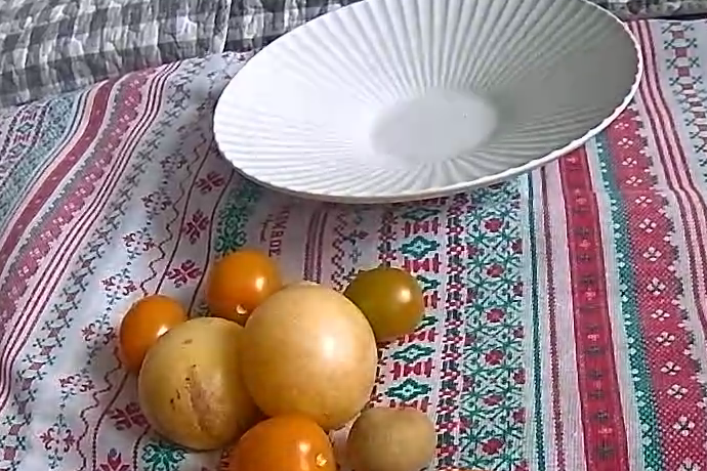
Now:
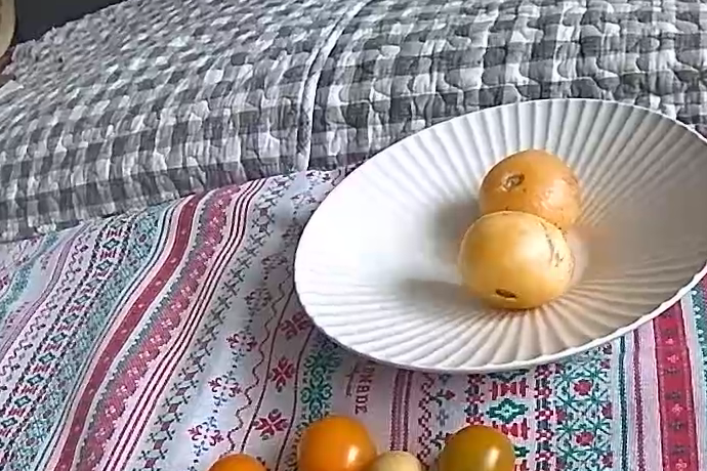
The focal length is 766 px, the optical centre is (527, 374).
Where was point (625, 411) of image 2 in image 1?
[535, 245]
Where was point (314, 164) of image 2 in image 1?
[229, 46]
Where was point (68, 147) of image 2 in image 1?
out of view
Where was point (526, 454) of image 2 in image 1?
[436, 286]
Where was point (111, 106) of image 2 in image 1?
[30, 0]
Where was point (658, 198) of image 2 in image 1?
[567, 66]
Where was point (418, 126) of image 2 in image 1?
[335, 7]
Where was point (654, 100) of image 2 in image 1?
out of view
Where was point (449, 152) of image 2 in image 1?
[364, 27]
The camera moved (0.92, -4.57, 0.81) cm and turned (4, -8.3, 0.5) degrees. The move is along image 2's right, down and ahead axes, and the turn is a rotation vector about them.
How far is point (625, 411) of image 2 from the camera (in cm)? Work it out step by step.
Match in image 1: (535, 245)
Lens distortion: small
Corrected for the turn = (535, 245) rotated by (-4, 8.3, -0.5) degrees = (645, 298)
Parallax in y = 298 − 411 = -113 px
Pixels from centre = 298 − 374 = -76 px
Depth = (focal length × move down − pixels from centre × move ahead) ÷ parallax = (766 × (-4.57) − (-76) × 0.81) ÷ (-113) = (-3500.62 − (-61.56)) ÷ (-113) = -3439.06 ÷ (-113) = 30.4 cm
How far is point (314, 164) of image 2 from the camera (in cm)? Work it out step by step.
Match in image 1: (229, 46)
Lens distortion: too large to triangulate
Estimated depth ≈ 48.3 cm
